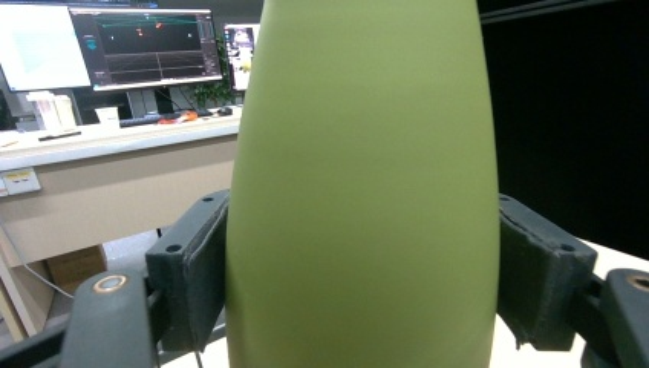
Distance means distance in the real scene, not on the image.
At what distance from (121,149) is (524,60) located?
1475mm

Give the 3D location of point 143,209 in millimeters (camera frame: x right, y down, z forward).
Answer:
(-754, 104, 1377)

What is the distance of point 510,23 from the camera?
3.653 feet

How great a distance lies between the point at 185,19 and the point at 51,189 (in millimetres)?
979

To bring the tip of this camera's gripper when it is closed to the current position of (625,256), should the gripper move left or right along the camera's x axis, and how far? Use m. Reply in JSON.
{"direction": "right", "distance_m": 0.421}

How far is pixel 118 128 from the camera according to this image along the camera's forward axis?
4.416ft

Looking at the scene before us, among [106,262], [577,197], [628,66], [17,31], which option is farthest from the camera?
[17,31]

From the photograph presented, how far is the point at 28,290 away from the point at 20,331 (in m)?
0.150

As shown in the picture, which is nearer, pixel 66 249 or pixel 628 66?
pixel 628 66

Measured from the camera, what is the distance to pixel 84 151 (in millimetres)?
1186

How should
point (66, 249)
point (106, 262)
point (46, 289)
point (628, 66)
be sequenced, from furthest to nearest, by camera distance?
1. point (106, 262)
2. point (46, 289)
3. point (66, 249)
4. point (628, 66)

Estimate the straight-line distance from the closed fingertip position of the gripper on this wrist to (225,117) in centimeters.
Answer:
156.2

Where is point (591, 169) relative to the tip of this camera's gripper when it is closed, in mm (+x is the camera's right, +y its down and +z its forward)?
(839, -54, 932)

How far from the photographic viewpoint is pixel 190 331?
6.9 cm

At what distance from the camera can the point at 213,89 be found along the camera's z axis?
189.7cm

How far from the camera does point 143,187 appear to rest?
1.351 m

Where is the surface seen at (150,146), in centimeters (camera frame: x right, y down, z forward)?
(-68.1, -14.8, 129.9)

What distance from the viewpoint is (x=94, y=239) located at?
131.9cm

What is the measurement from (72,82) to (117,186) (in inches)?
114.51

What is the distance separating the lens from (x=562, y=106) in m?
1.065

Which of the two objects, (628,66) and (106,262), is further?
(106,262)

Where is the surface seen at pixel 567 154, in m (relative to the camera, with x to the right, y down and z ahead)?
(0.805, -0.100, 1.092)

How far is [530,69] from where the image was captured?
1.112 metres

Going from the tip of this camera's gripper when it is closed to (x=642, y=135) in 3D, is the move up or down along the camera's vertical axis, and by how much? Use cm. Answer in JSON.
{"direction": "up", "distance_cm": 14.2}

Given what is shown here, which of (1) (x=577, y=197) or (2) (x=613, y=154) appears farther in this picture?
(1) (x=577, y=197)

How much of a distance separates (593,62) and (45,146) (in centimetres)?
179.7

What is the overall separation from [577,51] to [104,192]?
1.699m
